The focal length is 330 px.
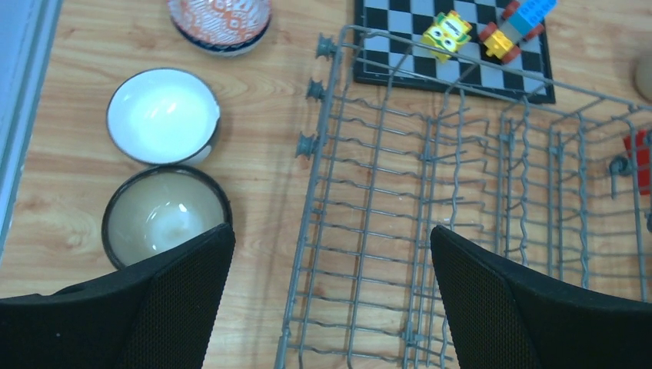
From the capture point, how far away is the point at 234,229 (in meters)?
0.403

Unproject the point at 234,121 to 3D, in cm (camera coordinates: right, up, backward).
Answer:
(-12.6, 8.7, -43.1)

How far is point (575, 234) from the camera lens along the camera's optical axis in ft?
1.572

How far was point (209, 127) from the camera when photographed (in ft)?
1.218

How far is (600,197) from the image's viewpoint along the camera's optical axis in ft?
1.642

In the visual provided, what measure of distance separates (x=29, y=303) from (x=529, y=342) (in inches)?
3.71

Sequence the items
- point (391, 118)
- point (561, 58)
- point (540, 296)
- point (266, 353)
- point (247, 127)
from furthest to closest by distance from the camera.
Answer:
point (561, 58) > point (391, 118) > point (247, 127) > point (266, 353) > point (540, 296)

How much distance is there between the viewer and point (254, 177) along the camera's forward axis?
1.378 ft

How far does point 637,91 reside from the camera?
1.833ft

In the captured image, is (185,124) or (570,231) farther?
(570,231)

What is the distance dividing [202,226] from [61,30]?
0.317m

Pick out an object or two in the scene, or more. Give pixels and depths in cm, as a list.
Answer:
- white bowl (163,115): 38.4 cm
- dark bowl (165,215): 36.9 cm
- patterned bowl (219,19): 41.6 cm

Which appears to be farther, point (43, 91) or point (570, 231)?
point (570, 231)

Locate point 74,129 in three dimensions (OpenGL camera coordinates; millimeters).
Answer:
(-310, 70, -395)

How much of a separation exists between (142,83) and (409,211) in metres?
0.354

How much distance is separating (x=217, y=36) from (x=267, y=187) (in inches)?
7.59

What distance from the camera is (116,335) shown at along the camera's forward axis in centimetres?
6.8

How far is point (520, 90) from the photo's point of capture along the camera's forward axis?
49.5 centimetres
